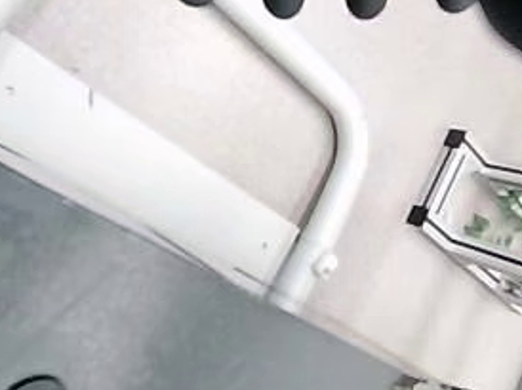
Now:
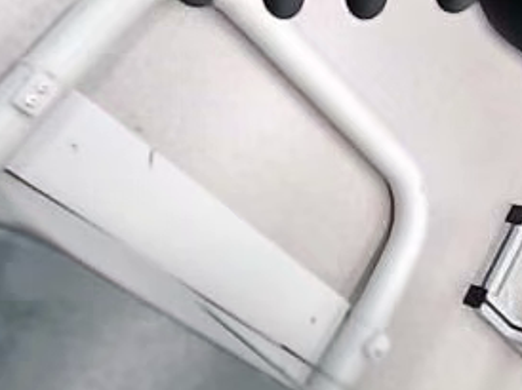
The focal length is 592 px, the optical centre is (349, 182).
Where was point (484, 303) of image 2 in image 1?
[426, 221]
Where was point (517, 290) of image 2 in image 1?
[456, 207]
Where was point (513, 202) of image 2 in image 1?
[450, 127]
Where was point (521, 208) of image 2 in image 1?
[457, 132]
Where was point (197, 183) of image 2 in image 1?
[139, 121]
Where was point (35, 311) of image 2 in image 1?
out of view
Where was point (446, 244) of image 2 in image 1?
[391, 171]
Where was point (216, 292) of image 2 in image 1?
[167, 226]
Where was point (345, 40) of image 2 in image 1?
out of view
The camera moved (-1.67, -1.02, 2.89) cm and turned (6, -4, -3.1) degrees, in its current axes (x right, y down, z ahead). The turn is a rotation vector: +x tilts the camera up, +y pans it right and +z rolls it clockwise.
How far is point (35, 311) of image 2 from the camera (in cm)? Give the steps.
In image 1: out of view, so can't triangulate
Estimated depth ≈ 15.3 cm
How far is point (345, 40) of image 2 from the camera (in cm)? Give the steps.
In image 1: out of view, so can't triangulate
Estimated depth ≈ 77.5 cm
